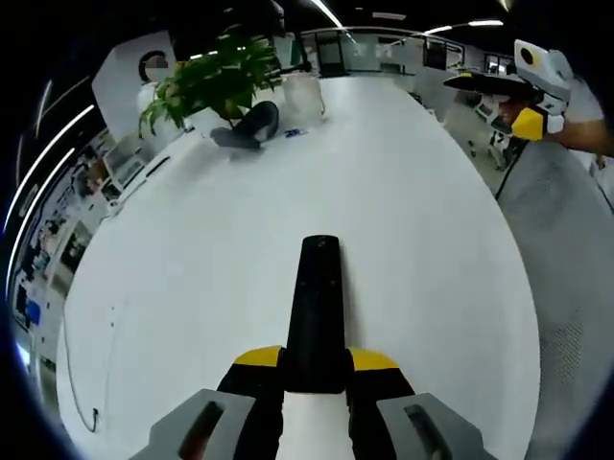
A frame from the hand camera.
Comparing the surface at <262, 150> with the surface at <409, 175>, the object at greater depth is the surface at <262, 150>.
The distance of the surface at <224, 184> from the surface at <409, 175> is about 31 cm.
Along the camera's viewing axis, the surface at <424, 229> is 21 cm out.
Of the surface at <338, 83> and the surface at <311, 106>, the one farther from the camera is the surface at <338, 83>.
